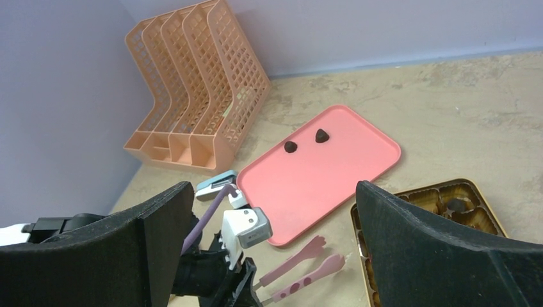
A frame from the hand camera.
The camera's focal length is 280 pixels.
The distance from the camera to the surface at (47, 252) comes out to 6cm.
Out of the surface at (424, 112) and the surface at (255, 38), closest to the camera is the surface at (424, 112).
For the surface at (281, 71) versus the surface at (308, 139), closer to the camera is the surface at (308, 139).
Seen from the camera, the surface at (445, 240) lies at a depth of 7cm.
